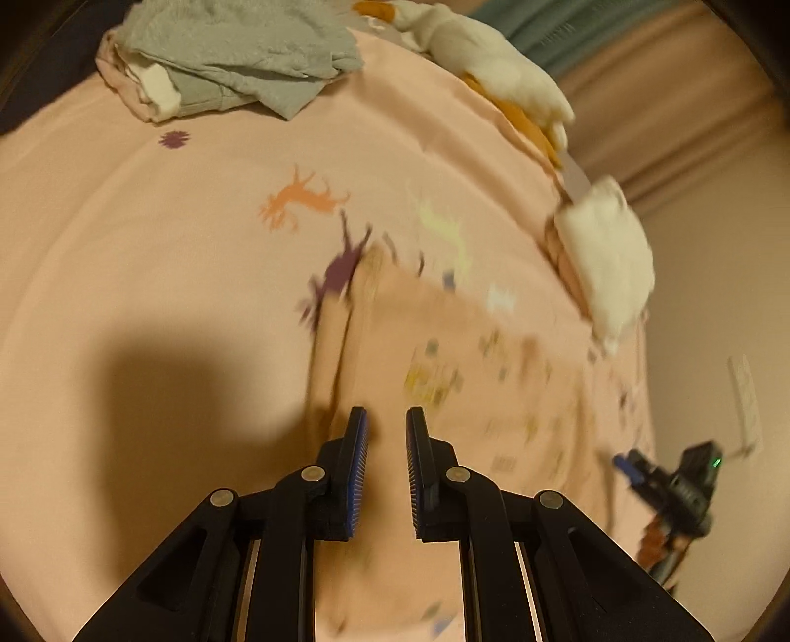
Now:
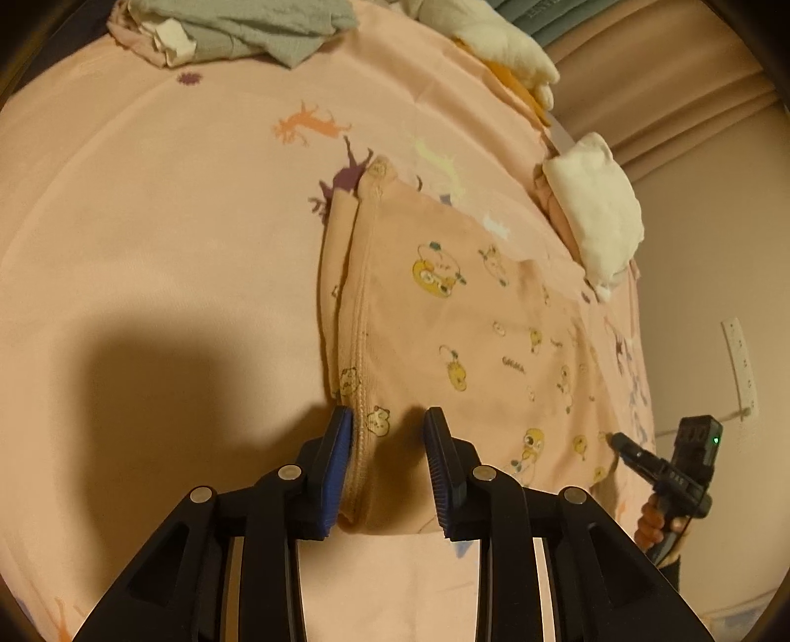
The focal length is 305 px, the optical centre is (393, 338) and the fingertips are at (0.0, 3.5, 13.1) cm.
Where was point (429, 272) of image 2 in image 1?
[422, 386]
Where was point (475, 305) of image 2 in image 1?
[470, 409]
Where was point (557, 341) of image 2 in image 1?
[553, 422]
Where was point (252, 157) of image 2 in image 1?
[237, 252]
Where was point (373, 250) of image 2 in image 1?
[363, 371]
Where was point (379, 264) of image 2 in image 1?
[369, 387]
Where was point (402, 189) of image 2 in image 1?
[399, 280]
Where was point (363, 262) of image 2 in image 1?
[352, 391]
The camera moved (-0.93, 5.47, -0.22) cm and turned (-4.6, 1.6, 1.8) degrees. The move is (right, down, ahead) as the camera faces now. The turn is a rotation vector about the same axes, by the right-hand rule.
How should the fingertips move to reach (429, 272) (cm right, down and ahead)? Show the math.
Same point in image 1: (422, 386)
Lens distortion: small
With the camera's turn undone = (422, 386) rotated by (4.6, -1.6, -1.8) degrees = (414, 360)
Parallax in y = 360 - 272 = 88 px
Pixels from centre = 360 - 338 = 22 px
Depth = (focal length * move down - pixels from centre * move ahead) / parallax = (305 * 5.47 - 22 * (-0.22)) / 88 = (1668.35 - (-4.84)) / 88 = 1673.19 / 88 = 19.0 cm
Right of the camera = (x - centre x) * depth / focal length = (429 - 393) * 19.0 / 305 = 2.2 cm
Down from the camera = (y - centre y) * depth / focal length = (272 - 338) * 19.0 / 305 = -4.1 cm
Offset = (right, down, depth) - fingertips = (2.2, -4.1, 19.0) - (0.0, 3.5, 13.1) = (2.2, -7.6, 5.9) cm
If I closed now, would that point be between the fingertips? no
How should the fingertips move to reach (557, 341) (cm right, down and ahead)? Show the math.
Same point in image 1: (553, 422)
Lens distortion: too large to triangulate
Depth by eye ~ 26.8 cm
Right of the camera ~ 16.0 cm
Down from the camera ~ 0.3 cm
Offset = (right, down, depth) - fingertips = (16.0, 0.3, 26.8) - (0.0, 3.5, 13.1) = (16.0, -3.2, 13.7) cm
If I closed now, would that point be between the fingertips? no
